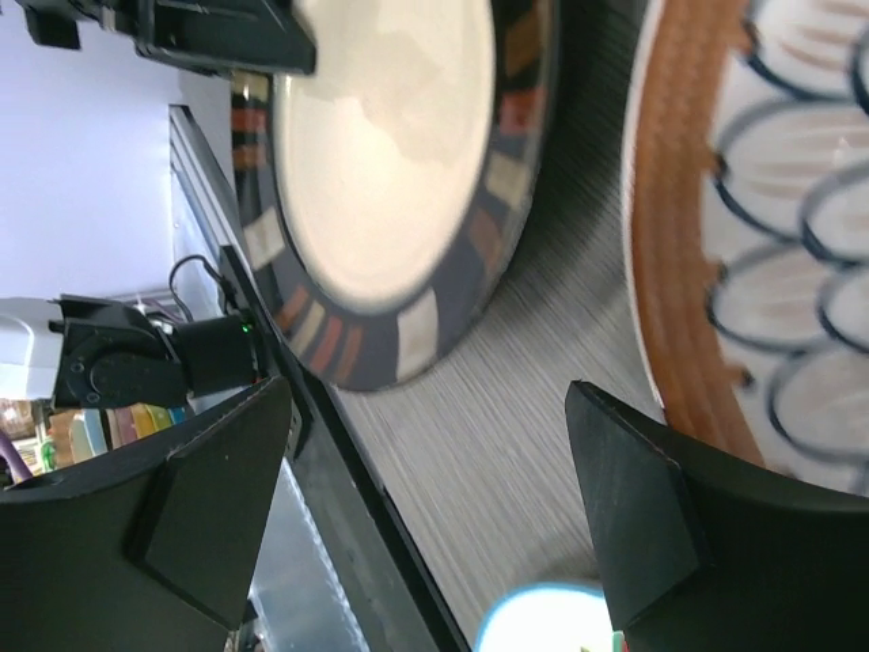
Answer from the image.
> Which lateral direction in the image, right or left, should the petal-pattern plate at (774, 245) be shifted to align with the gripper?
left
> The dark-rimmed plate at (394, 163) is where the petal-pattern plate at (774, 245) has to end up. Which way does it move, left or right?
left
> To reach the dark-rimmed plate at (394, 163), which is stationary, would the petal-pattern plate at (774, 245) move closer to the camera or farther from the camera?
farther
